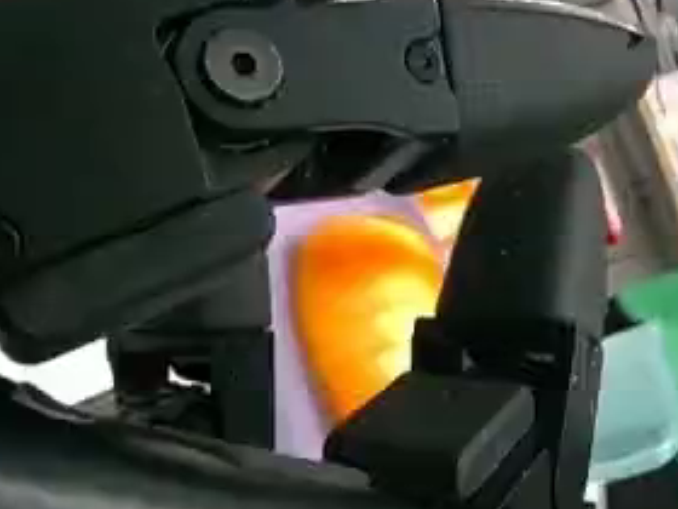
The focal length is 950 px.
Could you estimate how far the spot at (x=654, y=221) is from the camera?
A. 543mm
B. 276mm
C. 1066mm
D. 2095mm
D
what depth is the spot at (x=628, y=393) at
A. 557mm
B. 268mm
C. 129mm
A
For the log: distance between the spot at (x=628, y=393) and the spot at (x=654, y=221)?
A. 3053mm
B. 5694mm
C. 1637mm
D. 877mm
C
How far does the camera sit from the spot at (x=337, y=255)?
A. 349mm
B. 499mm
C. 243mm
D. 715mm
A
